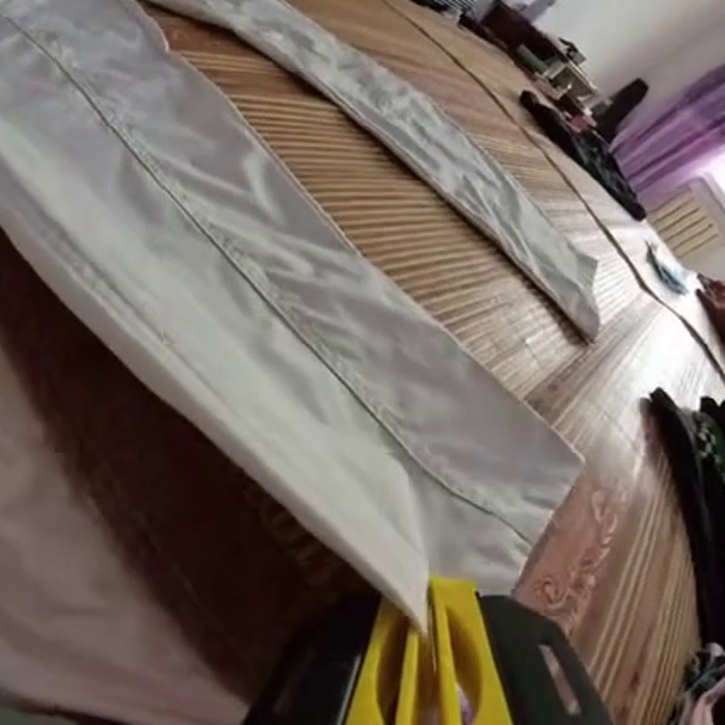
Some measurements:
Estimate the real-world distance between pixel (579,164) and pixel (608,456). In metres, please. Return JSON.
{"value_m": 1.310}
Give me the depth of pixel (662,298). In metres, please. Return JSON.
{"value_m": 1.082}
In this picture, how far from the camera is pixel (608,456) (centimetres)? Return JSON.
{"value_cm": 45.6}
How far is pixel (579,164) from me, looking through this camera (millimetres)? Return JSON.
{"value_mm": 1449}
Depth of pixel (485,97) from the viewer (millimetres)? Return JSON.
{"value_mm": 1164}
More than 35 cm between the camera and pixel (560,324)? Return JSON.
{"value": true}
